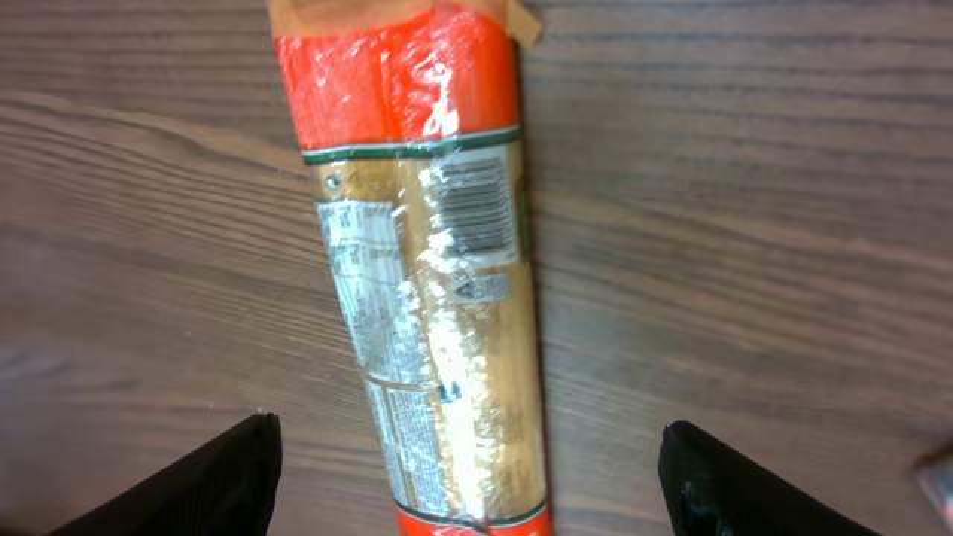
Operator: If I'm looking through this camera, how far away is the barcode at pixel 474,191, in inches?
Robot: approx. 6.6 inches
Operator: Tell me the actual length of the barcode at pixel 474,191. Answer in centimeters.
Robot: approx. 4.1 centimeters
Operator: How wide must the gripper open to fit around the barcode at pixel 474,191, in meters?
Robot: approx. 0.028 meters
